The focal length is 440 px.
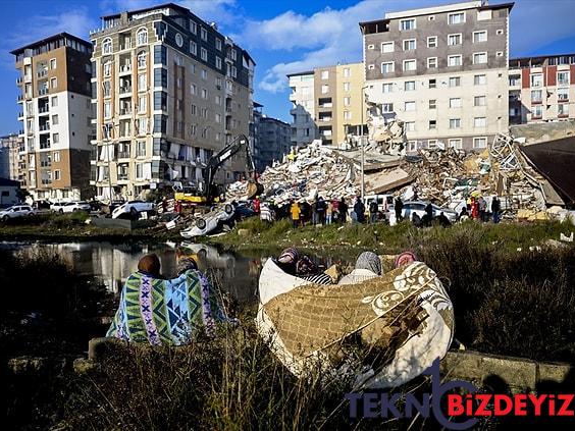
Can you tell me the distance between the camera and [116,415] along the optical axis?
8.72 ft

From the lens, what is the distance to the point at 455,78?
51.2m

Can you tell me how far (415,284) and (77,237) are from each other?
2549 cm

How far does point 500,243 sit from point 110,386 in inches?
517

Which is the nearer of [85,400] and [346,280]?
[85,400]

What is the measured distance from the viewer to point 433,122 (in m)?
51.7

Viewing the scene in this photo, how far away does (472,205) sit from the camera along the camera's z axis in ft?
69.0

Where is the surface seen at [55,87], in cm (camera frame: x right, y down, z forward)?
(-3131, -1734, 5810)

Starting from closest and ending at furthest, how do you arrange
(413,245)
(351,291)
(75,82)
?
(351,291)
(413,245)
(75,82)

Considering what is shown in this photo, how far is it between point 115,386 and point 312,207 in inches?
828

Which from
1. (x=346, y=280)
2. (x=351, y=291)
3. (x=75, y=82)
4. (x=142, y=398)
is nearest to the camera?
(x=142, y=398)

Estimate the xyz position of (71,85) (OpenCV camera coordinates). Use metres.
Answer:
(-28.89, -17.49, 57.74)

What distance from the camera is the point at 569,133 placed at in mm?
24517

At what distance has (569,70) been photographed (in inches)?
2630

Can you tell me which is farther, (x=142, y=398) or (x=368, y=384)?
(x=368, y=384)

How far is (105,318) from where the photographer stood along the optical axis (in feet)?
27.8

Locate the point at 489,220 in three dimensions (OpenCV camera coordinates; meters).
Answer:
(9.27, 0.23, 20.37)

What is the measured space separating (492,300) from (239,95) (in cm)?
6564

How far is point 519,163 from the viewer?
2556cm

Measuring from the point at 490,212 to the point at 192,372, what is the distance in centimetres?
2106

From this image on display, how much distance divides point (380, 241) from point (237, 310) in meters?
14.7

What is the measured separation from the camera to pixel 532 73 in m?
66.9
